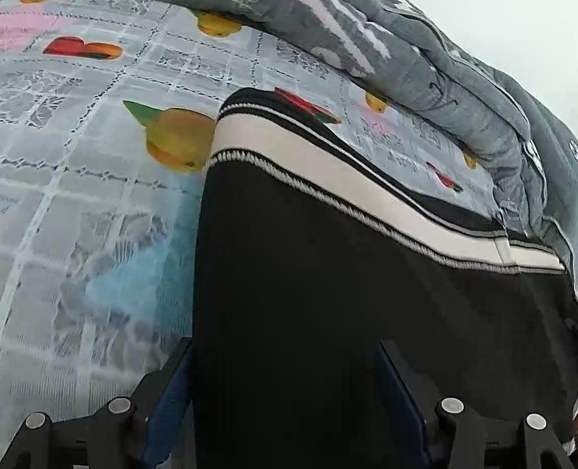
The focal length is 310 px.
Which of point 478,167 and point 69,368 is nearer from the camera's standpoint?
point 69,368

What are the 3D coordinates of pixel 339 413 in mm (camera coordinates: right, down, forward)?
(19, 64, 98)

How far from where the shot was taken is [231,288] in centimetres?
10.8

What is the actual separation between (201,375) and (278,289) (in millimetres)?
42

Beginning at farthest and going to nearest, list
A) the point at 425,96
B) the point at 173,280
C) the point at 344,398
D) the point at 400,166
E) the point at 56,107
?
the point at 425,96 > the point at 400,166 > the point at 56,107 > the point at 173,280 > the point at 344,398

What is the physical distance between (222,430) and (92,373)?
4.9 cm

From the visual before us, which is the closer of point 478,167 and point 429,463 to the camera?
point 429,463

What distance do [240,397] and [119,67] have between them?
0.854ft

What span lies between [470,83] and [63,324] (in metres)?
0.563

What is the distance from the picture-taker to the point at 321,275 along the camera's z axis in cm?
12.8

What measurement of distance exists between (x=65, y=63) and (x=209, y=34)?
0.171 metres

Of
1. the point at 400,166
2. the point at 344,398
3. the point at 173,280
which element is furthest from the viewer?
the point at 400,166

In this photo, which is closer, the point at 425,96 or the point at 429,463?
the point at 429,463

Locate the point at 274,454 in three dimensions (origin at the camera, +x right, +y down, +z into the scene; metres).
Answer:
(-0.005, 0.070, 0.082)

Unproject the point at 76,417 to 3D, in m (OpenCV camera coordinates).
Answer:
(-0.071, 0.058, 0.071)

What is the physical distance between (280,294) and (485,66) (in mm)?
850

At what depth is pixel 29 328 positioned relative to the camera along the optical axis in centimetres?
7.9

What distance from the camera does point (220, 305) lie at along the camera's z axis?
0.346ft

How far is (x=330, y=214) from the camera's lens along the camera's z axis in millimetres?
153

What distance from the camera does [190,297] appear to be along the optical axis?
0.122 m

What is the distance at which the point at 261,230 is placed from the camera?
124mm

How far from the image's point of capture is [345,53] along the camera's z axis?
1.151ft

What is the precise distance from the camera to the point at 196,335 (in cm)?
10.4
